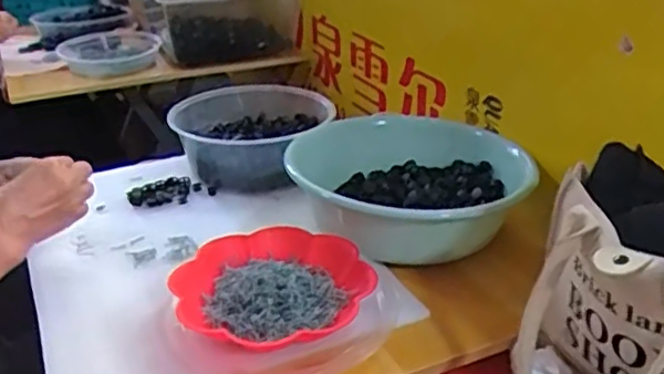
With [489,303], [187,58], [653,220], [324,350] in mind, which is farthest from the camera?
[187,58]

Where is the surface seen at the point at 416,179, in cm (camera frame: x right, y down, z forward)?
(10.8, -0.9, 89.1)

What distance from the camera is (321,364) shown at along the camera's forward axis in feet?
2.156

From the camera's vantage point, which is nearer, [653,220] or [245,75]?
[653,220]

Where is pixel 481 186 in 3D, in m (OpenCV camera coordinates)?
(0.188, -0.001, 0.875)

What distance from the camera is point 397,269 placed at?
813 millimetres

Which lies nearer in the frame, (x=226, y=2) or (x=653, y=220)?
(x=653, y=220)

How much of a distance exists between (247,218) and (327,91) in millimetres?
566

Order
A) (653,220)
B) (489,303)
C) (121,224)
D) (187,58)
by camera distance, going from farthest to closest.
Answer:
1. (187,58)
2. (121,224)
3. (489,303)
4. (653,220)

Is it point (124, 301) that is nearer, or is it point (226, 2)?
point (124, 301)

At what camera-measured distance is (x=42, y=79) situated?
49.28 inches

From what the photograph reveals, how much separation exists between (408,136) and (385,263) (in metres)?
0.210

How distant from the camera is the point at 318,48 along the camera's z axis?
4.651 feet

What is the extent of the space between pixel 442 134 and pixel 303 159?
0.648 feet

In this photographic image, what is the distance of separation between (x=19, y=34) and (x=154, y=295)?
3.182 feet

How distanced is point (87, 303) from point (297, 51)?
0.807 m

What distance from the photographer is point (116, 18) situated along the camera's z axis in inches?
57.13

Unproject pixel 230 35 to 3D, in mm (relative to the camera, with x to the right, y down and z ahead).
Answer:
(-187, -279, 1290)

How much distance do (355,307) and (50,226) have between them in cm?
30.8

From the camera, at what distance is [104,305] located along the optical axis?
0.738 meters

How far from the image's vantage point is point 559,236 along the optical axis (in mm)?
598

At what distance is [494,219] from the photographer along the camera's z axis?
0.777 m

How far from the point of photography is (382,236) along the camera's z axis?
2.601ft
